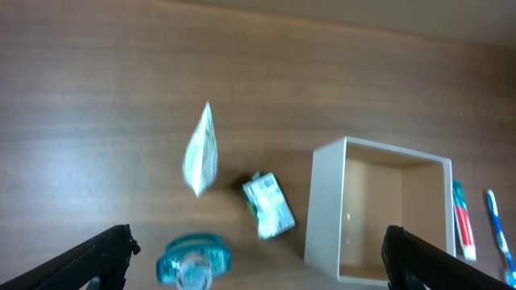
Question: Given the gripper's current pointing direction, how far ahead of the fingertips is the bottle?
[1] 1.7 inches [2] 6.9 inches [3] 3.5 inches
Answer: 3

Question: Please say if the bottle is on the left or right of the tool.
[1] left [2] right
Answer: 1

Question: Where's the green packet at column 268, row 205 relative to the claw, left or right?
[1] left [2] right
Answer: 2

Question: Robot, how far forward along the gripper's axis is the green packet at column 268, row 205 from your fingertips?
[1] 4.8 inches [2] 9.6 inches [3] 19.0 inches
Answer: 2

